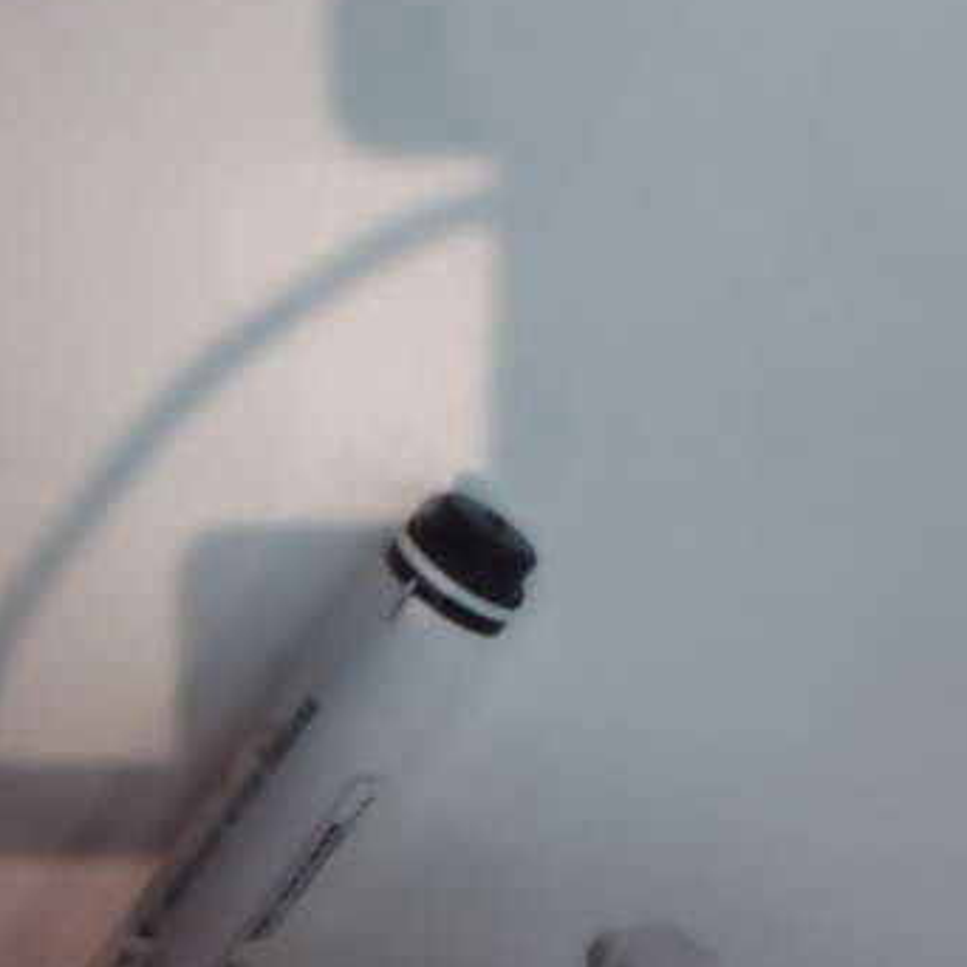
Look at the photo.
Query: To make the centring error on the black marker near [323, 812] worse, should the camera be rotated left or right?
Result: Right.
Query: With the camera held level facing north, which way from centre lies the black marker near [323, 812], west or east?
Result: West.
